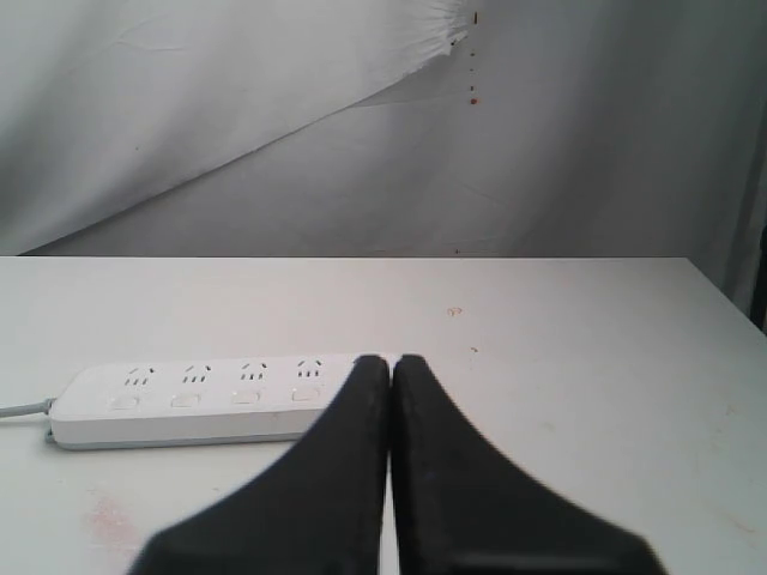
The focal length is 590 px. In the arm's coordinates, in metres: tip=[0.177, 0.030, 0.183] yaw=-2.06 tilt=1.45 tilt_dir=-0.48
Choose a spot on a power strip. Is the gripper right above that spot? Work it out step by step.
Power strip: pixel (195, 401)
Where the gripper would land: below the picture
Offset right in the picture ≈ -0.131 m
Offset up in the picture ≈ 0.226 m
Picture right, in the arm's axes = (cos(yaw), sin(yaw)) = (cos(-2.06), sin(-2.06)) = (-0.470, -0.883)
Picture up, in the arm's axes = (-sin(yaw), cos(yaw)) = (0.883, -0.470)
Move = offset right * picture right + offset up * picture up = -0.131 * (-0.470, -0.883) + 0.226 * (0.883, -0.470) = (0.261, 0.009) m
Target = tip + move = (0.177, 0.030) + (0.261, 0.009) = (0.438, 0.039) m
Length of the move = sqrt(0.261^2 + 0.009^2) = 0.261 m
Lined up (within 0.02 m)? 0.261 >= 0.02, so no
